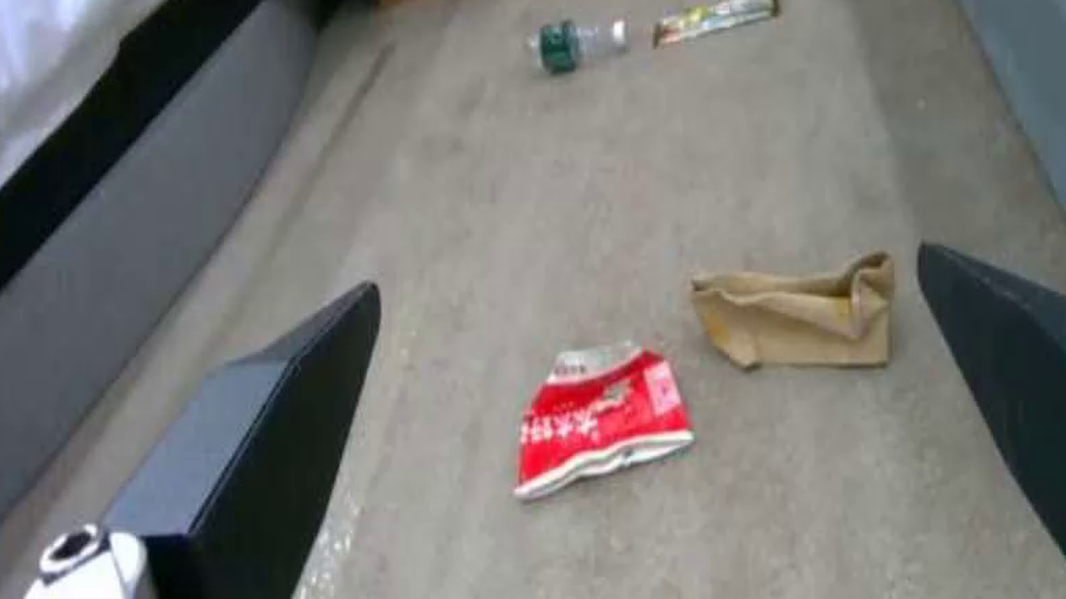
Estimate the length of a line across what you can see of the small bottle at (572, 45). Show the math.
Physical size ≈ 16.8 cm
Opposite edges: (530, 54), (627, 34)
Apparent size = √((627 - 530)² + (54 - 34)²) = 99 px
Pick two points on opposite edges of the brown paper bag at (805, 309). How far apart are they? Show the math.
Physical size ≈ 17.1 cm
Opposite edges: (695, 311), (889, 309)
Apparent size = √((889 - 695)² + (311 - 309)²) = 194 px
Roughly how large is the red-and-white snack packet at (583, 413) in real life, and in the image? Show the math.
Physical size ≈ 15.2 cm
Opposite edges: (520, 435), (675, 383)
Apparent size = √((675 - 520)² + (435 - 383)²) = 163 px
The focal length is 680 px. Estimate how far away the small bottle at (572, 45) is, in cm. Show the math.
Distance = focal length × physical size / apparent size = 680 × 16.8 / 99 = 115.4 cm
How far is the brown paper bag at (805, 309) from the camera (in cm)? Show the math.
Distance = focal length × physical size / apparent size = 680 × 17.1 / 194 = 59.9 cm
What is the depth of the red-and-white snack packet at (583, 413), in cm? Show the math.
Distance = focal length × physical size / apparent size = 680 × 15.2 / 163 = 63.4 cm
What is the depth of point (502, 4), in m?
1.480
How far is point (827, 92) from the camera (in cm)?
88.3
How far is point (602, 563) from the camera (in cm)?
55.9
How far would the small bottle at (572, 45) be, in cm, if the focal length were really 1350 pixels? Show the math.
Distance = focal length × physical size / apparent size = 1350 × 16.8 / 99 = 229.1 cm
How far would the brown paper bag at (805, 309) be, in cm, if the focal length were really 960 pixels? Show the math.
Distance = focal length × physical size / apparent size = 960 × 17.1 / 194 = 84.6 cm
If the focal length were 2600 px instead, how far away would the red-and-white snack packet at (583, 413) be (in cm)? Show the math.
Distance = focal length × physical size / apparent size = 2600 × 15.2 / 163 = 242.5 cm
